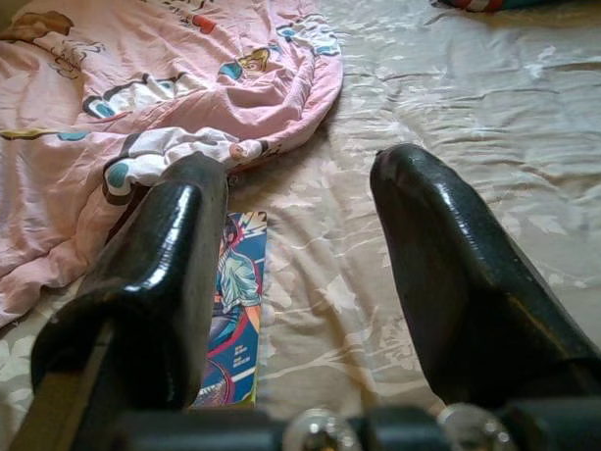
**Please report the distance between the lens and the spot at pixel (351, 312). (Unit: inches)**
about 14.8 inches

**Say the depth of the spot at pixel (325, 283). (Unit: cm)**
about 39.8 centimetres

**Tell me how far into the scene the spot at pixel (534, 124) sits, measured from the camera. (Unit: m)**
about 0.615 metres

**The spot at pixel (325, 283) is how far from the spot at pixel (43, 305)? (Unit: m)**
about 0.276 metres

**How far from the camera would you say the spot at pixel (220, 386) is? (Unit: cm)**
about 31.9 centimetres

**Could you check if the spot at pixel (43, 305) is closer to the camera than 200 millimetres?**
no

